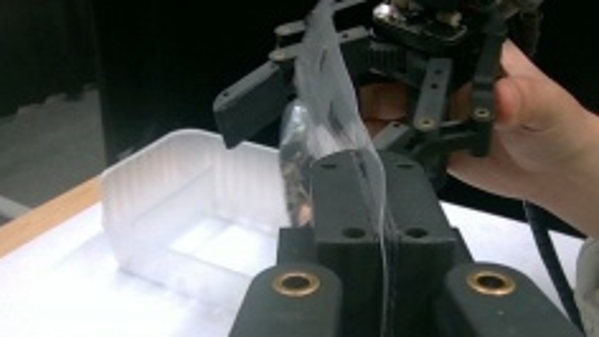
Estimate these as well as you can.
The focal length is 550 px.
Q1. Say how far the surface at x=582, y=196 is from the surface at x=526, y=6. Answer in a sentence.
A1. The surface at x=526, y=6 lies at a distance from the surface at x=582, y=196 of about 117 millimeters.

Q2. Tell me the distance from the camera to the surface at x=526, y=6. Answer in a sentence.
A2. From where the picture was taken, the surface at x=526, y=6 is about 260 millimeters away.

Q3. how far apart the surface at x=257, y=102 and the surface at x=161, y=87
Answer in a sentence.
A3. The straight-line distance between the surface at x=257, y=102 and the surface at x=161, y=87 is 1310 millimeters.

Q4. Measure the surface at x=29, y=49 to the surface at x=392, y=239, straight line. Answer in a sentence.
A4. The actual distance between the surface at x=29, y=49 and the surface at x=392, y=239 is close to 2752 millimeters.

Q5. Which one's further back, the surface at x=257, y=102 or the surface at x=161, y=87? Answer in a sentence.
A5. Between the surface at x=257, y=102 and the surface at x=161, y=87, the greater distance from the camera belongs to the surface at x=161, y=87.

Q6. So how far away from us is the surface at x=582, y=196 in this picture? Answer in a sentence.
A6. The distance between the lens and the surface at x=582, y=196 is 307 millimeters.

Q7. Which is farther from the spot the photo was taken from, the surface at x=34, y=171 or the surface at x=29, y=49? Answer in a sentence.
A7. Ranking the surface at x=34, y=171 and the surface at x=29, y=49 by depth, the farther comes out as the surface at x=29, y=49.

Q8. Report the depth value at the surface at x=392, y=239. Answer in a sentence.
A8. From where the picture was taken, the surface at x=392, y=239 is about 86 millimeters away.

